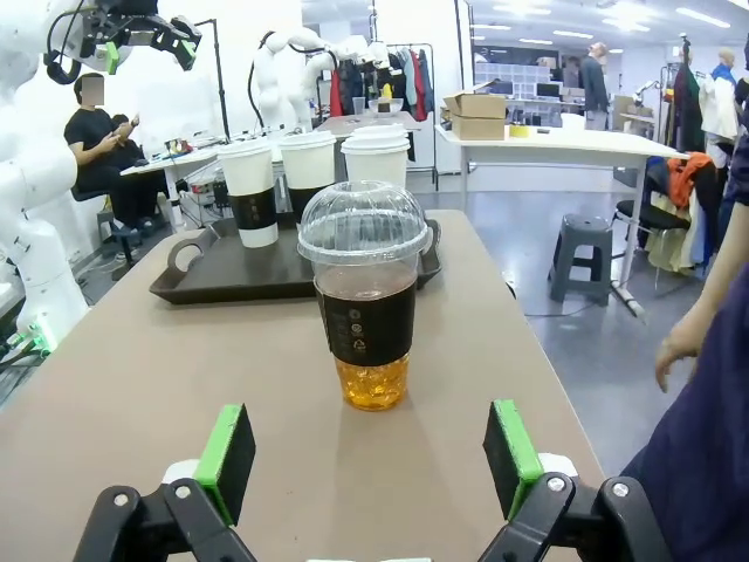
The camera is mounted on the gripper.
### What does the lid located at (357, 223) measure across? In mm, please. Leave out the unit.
84

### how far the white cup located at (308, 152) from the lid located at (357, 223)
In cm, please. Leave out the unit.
37.4

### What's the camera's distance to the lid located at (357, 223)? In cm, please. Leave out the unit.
26.0

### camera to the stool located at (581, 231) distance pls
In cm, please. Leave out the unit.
195.4

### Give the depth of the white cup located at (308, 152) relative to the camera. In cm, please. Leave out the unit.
58.8

